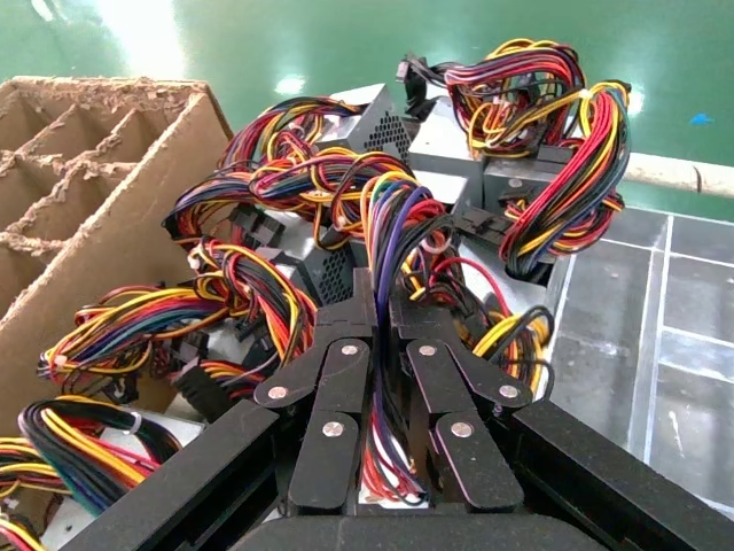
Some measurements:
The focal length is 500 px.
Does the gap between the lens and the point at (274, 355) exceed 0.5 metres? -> no
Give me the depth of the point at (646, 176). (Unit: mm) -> Maybe 505 millimetres.
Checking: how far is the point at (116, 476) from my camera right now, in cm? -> Looks like 19.2 centimetres.
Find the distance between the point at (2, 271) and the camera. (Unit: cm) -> The depth is 39.3 centimetres.
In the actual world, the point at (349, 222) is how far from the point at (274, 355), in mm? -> I'd say 101 millimetres.
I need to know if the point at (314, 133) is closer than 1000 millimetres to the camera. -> yes
